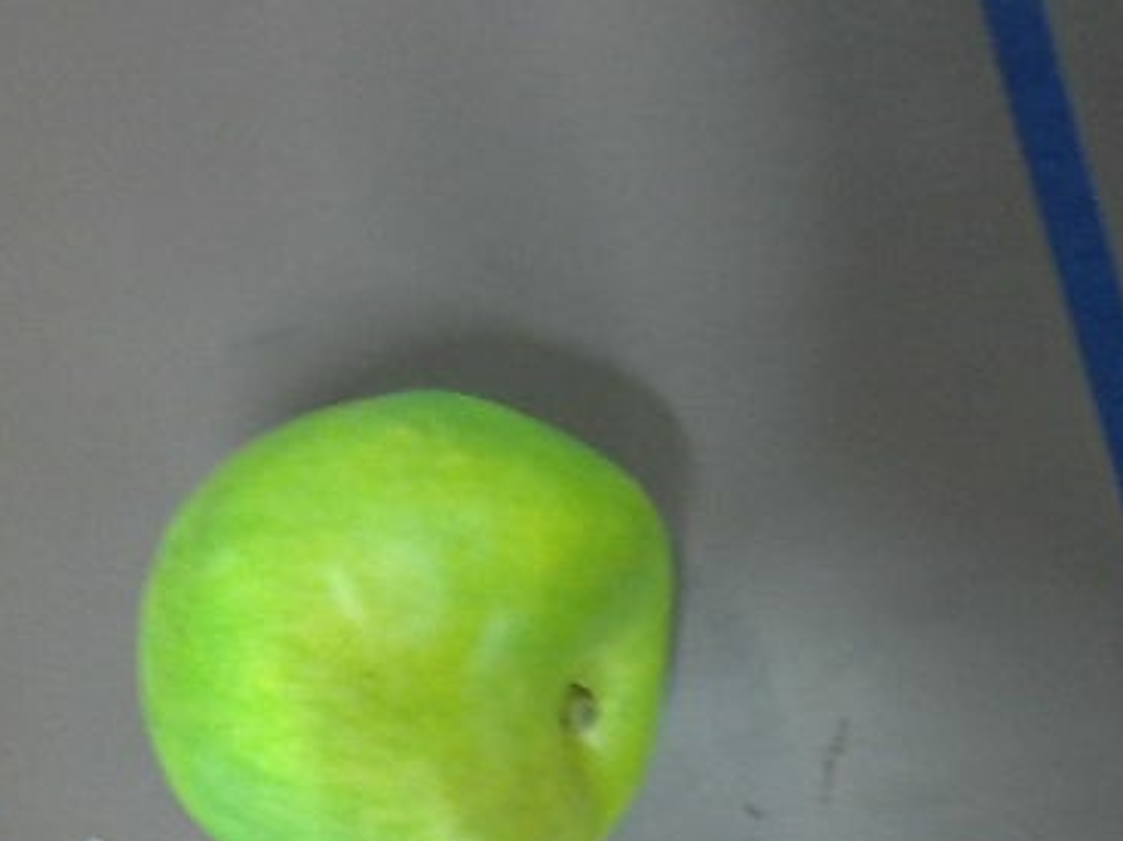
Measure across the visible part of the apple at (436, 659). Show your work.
Physical size ≈ 8.2 cm
Edges: (142, 601), (657, 704)
Size in pixels = √((657 - 142)² + (704 - 601)²) = 525 px
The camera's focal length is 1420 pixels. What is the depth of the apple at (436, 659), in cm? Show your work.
Depth = focal length × physical size / size in pixels = 1420 × 8.2 / 525 = 22.2 cm
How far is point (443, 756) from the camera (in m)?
0.207
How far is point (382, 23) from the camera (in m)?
0.249
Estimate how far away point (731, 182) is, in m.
0.250
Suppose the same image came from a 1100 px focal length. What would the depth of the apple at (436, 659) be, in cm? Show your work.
Depth = focal length × physical size / size in pixels = 1100 × 8.2 / 525 = 17.2 cm
